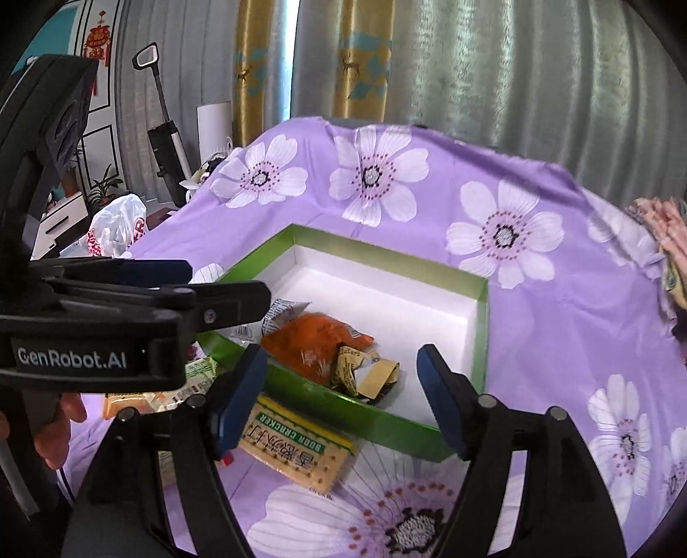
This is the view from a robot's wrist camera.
Q1. Say which is nearer to the lens: pixel (186, 147) or the soda cracker pack at (296, 447).
A1. The soda cracker pack at (296, 447) is nearer.

Q2. What's the as-the-crow-flies distance from pixel (512, 223) to the soda cracker pack at (296, 447)?
A2. That's roughly 19.7 in.

Q3. How far is pixel (153, 267) from me, looking through this camera?
A3. Estimated at 5.4 in.

